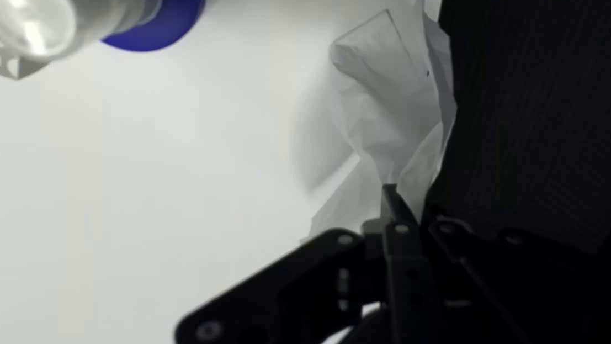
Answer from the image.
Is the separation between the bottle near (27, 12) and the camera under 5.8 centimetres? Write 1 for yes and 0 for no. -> 0
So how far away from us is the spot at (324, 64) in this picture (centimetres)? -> I'd estimate 26.0 centimetres.
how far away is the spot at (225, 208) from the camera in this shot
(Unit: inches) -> Approximately 12.7 inches.
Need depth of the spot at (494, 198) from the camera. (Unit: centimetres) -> Looks like 130.5 centimetres.
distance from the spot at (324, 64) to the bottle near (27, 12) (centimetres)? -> 18.6 centimetres or so.
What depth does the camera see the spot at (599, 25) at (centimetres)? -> Maybe 101.5 centimetres.
